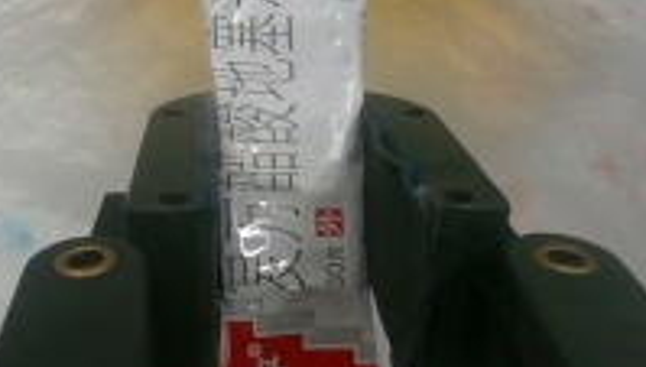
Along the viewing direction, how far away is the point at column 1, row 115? Looks like 0.148 meters.
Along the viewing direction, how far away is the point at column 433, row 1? Looks like 0.193 meters.
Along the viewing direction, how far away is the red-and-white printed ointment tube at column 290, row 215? Looks like 0.097 meters.
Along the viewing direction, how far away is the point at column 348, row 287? Looks like 0.096 meters.
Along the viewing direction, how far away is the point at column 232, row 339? Looks like 0.092 meters.
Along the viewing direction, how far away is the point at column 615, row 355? Looks like 0.065 meters.
